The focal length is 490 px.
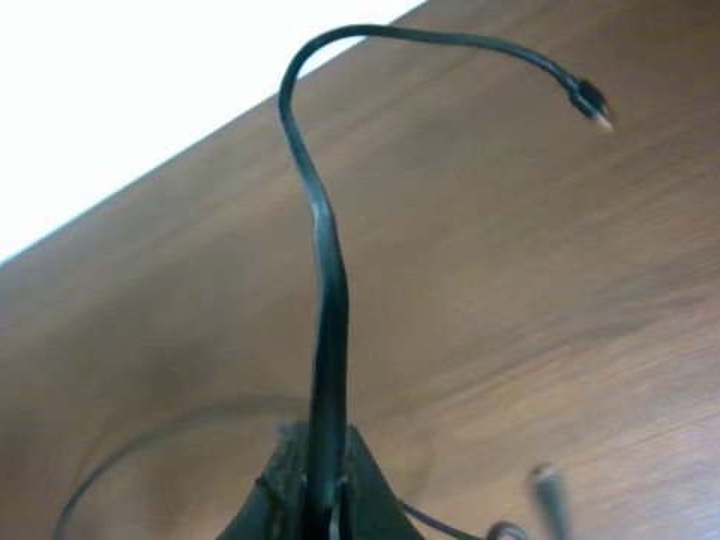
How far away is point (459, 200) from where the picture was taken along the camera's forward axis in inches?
18.56

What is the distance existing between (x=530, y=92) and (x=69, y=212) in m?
0.58

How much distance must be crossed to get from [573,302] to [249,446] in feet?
1.03

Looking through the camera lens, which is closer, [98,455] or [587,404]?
[587,404]

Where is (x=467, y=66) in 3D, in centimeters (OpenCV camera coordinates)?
(11.2, -21.5, 52.0)

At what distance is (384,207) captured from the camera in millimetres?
493

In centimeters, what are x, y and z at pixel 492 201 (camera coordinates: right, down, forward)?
(12.2, -6.3, 46.1)

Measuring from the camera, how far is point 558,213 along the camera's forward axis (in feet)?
1.44

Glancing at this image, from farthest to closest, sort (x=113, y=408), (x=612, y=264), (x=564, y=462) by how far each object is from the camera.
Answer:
(x=113, y=408), (x=612, y=264), (x=564, y=462)

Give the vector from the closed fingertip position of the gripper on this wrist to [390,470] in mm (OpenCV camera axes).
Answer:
(31, 133, 314)

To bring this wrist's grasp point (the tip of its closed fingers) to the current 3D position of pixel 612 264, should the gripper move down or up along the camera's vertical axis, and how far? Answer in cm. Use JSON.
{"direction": "up", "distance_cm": 3.9}

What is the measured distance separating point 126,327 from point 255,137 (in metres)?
0.27

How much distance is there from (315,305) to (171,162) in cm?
29.3

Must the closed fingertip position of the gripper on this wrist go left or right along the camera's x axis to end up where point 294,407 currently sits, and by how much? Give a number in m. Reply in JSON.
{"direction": "left", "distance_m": 0.055}

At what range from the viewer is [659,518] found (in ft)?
1.14

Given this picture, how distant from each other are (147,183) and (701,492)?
0.63 meters

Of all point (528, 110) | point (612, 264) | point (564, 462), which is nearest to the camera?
point (564, 462)

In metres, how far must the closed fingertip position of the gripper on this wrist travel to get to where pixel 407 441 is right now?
0.34

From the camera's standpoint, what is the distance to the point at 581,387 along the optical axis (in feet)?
1.27

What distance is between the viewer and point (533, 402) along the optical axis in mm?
395

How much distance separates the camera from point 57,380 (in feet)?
1.81

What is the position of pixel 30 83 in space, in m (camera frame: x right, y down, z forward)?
(-0.331, -0.188, 0.465)

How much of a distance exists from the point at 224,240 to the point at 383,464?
11.51 inches

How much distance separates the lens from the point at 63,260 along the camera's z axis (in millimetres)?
613

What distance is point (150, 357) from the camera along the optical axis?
1.707 ft

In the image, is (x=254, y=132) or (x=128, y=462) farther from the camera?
(x=254, y=132)

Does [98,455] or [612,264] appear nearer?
[612,264]
